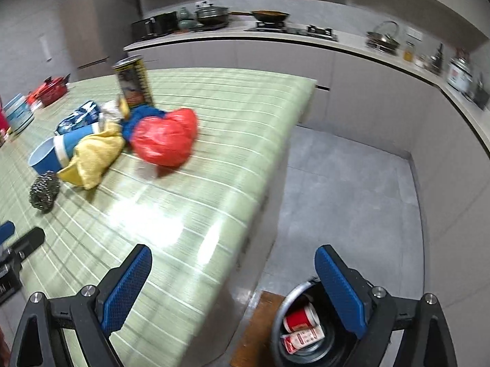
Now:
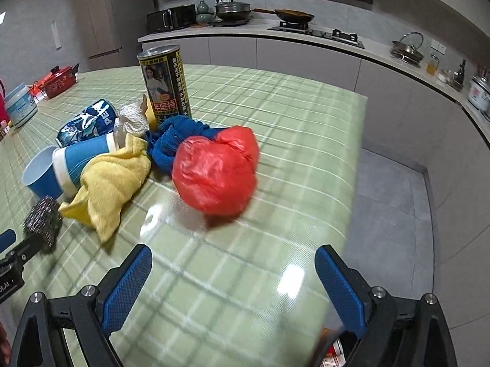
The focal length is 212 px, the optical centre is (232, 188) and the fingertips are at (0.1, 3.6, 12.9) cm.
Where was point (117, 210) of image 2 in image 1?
[98, 171]
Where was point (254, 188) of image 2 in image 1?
[190, 148]
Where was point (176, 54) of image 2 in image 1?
[140, 62]
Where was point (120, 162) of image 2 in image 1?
[101, 139]
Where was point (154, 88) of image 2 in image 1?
[125, 88]
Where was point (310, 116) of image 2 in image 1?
[252, 98]
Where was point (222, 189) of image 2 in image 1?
[163, 146]
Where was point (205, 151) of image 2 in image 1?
[154, 124]
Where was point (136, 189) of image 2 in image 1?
[112, 158]
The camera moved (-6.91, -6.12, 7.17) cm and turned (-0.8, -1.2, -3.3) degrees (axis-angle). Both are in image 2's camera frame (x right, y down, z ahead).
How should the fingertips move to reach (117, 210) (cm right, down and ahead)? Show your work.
Match in image 1: (98, 171)
Lens distortion: too large to triangulate
Estimated depth ≈ 19.0 cm
Right of the camera ≈ -11.5 cm
Down from the camera ≈ 2.3 cm
From the fingertips = (right, down, depth) - fingertips = (-11.5, 2.3, 19.0) - (0.1, 3.6, 12.9) = (-11.6, -1.3, 6.1) cm
If I closed now, would that point be between the fingertips? no
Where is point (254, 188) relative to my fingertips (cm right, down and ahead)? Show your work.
Match in image 1: (190, 148)
Lens distortion: small
Corrected for the turn = (190, 148) rotated by (0.8, 1.2, 3.3) degrees = (197, 143)
Disparity in x = 197 - 254 = -57 px
Pixels from centre = 197 - 232 = -35 px
Depth = (focal length · move right - pixels from centre · move ahead) / disparity = (212 · (-6.91) - (-35) · 7.17) / (-57) = (-1464.92 - (-250.95)) / (-57) = -1213.97 / (-57) = 21.3 cm
Right of the camera = (x - centre x) · depth / focal length = (254 - 232) · 21.3 / 212 = 2.2 cm
Down from the camera = (y - centre y) · depth / focal length = (188 - 188) · 21.3 / 212 = 0.0 cm
From the fingertips = (right, down, depth) - fingertips = (2.2, 0.0, 21.3) - (0.1, 3.6, 12.9) = (2.1, -3.6, 8.4) cm
If I closed now, would that point be between the fingertips? no
